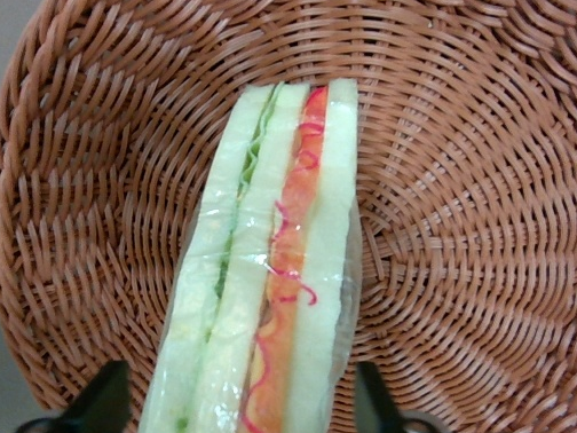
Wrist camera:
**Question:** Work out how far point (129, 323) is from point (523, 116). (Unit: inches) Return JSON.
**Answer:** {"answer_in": 8.0}

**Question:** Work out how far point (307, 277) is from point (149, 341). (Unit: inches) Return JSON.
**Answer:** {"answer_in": 5.2}

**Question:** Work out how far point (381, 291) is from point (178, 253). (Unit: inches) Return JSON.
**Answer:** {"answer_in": 3.9}

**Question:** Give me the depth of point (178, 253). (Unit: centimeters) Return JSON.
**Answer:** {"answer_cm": 21.4}

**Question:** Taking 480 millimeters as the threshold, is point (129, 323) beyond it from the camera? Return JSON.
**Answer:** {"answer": false}

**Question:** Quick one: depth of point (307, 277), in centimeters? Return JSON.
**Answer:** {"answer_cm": 13.1}

